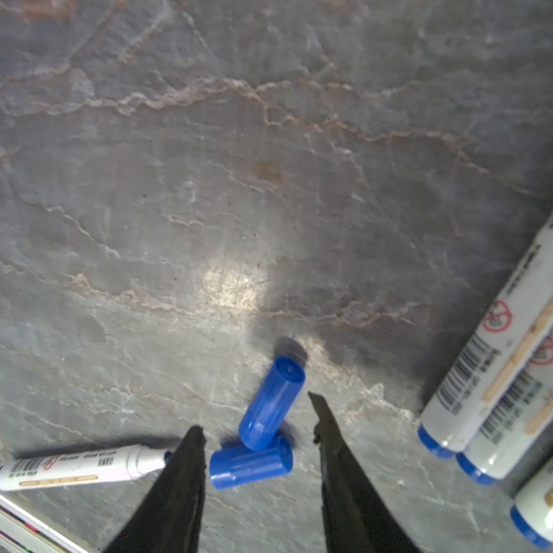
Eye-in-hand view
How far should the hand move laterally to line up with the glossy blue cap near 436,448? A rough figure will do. 0.06m right
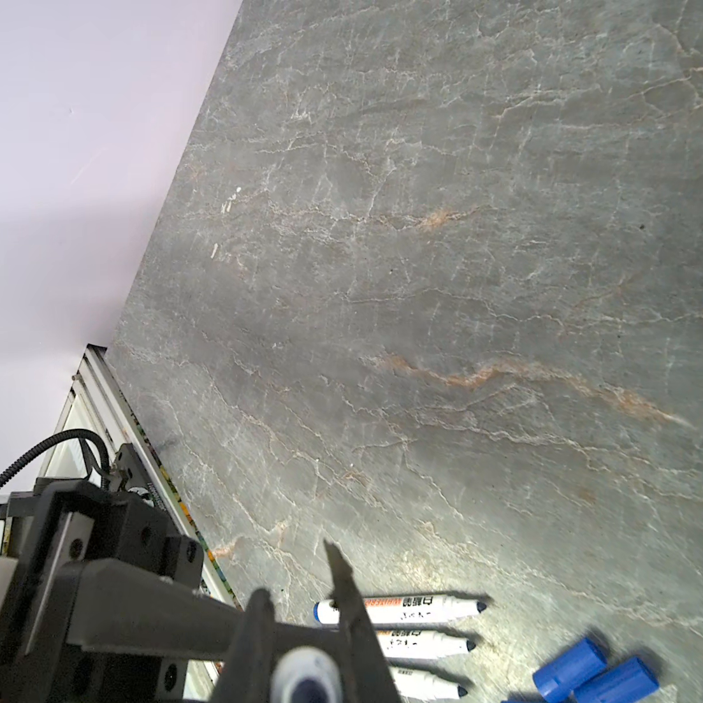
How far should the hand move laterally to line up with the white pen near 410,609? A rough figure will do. 0.07m right
